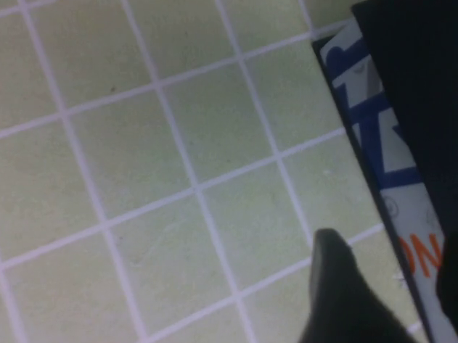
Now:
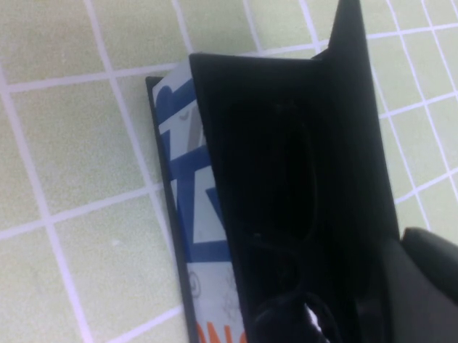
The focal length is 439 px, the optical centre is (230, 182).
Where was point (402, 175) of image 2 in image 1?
out of view
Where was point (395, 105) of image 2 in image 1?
out of view
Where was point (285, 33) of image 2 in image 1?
out of view
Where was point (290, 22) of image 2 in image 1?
out of view
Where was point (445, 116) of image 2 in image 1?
out of view
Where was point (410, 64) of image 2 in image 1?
out of view
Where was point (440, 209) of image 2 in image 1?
out of view
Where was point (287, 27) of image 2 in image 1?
out of view
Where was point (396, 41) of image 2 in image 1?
out of view
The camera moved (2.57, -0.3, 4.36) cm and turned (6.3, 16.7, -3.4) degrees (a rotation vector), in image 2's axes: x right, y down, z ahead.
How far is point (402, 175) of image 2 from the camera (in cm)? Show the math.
Same point in image 1: out of view, so can't triangulate
Estimated depth ≈ 25.3 cm
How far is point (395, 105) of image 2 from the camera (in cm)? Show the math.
Same point in image 1: out of view, so can't triangulate
Estimated depth ≈ 26.4 cm
